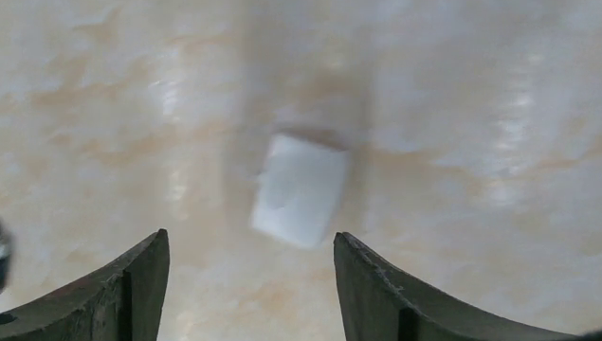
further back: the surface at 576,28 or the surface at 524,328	the surface at 576,28
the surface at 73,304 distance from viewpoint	7.8 centimetres
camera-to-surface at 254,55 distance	17.4 centimetres
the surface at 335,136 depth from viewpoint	17.9 centimetres
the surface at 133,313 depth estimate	10.0 centimetres
